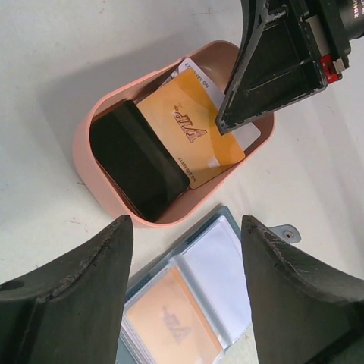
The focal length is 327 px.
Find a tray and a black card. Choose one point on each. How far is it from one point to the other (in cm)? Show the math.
Tray: pixel (87, 152), depth ≈ 20.2 cm
Black card: pixel (135, 161), depth ≈ 25.1 cm
Offset in the image plane ≈ 2.2 cm
Depth offset = 25.1 − 20.2 = 4.9 cm
Distance = √(offset in the image plane² + depth offset²) = √(2.2² + 4.9²) = 5.4 cm
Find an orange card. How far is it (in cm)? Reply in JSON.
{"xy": [170, 322], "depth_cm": 24.7}
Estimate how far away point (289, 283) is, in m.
0.077
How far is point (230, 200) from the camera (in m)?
0.319
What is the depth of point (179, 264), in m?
0.262
